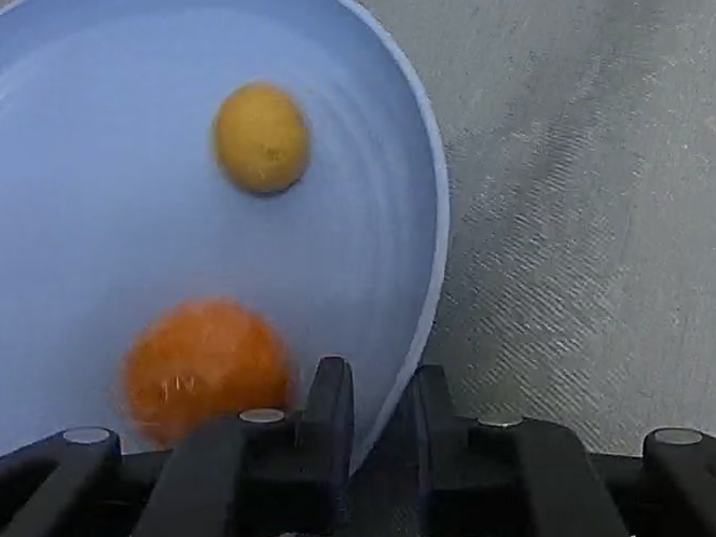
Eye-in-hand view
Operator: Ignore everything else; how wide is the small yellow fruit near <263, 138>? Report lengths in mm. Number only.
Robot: 26
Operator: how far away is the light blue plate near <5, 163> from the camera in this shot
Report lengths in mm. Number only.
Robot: 238
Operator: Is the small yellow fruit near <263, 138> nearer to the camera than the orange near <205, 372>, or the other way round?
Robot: orange
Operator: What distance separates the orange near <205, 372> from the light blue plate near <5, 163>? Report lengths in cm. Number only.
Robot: 12.6
